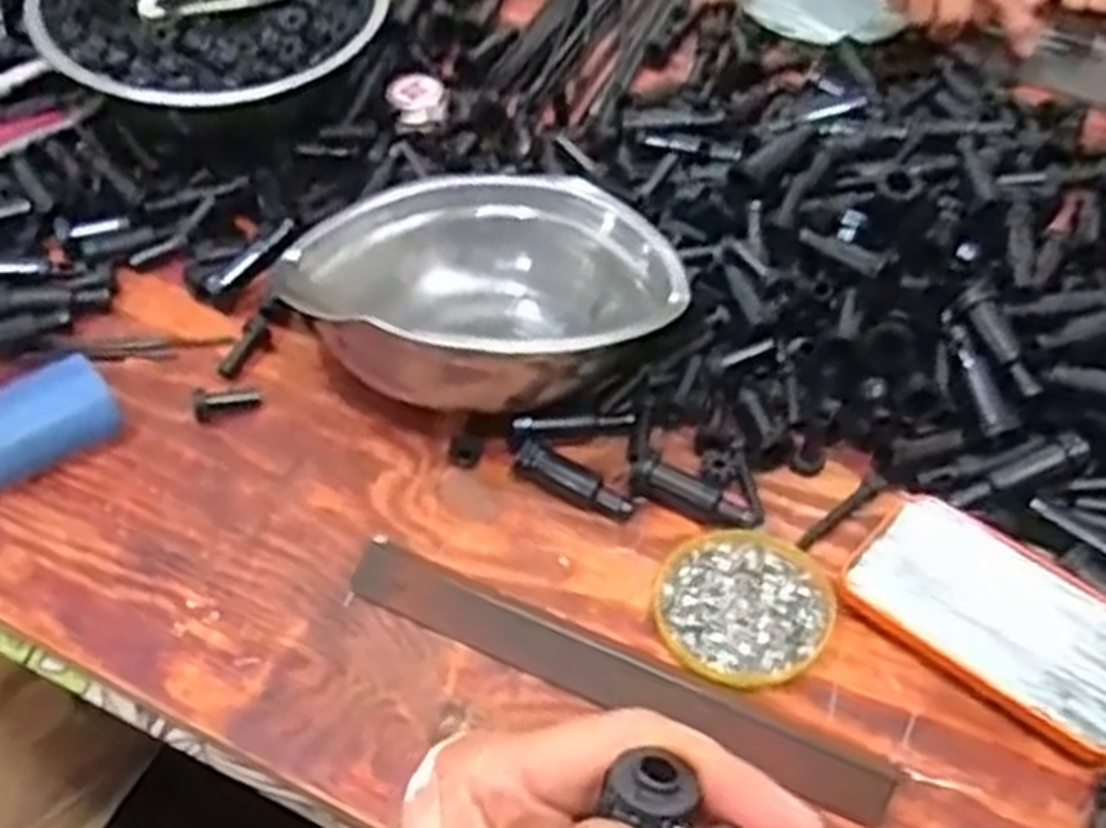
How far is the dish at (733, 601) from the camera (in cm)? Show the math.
Opposite edges: (651, 611), (838, 611)
Real size ≈ 9.1 cm
Size in pixels = 838 - 651 = 187 px
Focal length ≈ 1110 px
Distance from the camera = focal length * real size / size in pixels = 1110 * 9.1 / 187 = 54.0 cm
